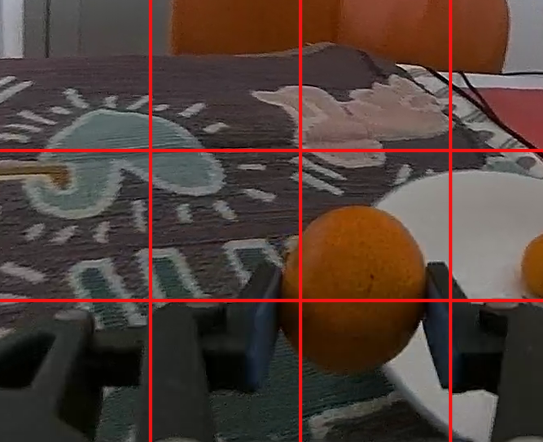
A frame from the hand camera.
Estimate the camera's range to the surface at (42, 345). Around 3.6 inches
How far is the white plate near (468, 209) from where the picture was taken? Around 12.5 inches
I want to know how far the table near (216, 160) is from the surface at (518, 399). Around 12.0 inches
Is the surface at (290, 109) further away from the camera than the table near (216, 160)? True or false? True
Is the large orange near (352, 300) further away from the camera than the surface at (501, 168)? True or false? False
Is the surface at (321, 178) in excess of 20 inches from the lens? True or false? False
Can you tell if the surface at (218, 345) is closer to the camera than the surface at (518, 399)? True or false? False
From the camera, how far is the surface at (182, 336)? Around 3.7 inches
